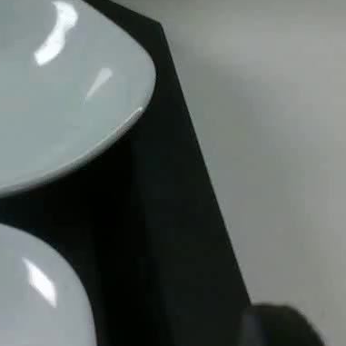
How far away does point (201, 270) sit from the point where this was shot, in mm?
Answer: Around 253 millimetres.
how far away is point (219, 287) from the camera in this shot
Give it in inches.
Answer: Close to 9.8 inches.
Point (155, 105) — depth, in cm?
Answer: The depth is 30.8 centimetres.
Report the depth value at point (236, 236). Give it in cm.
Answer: Looks like 30.7 centimetres.
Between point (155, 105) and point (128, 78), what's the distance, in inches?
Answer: My estimate is 0.6 inches.
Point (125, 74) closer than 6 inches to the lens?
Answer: no
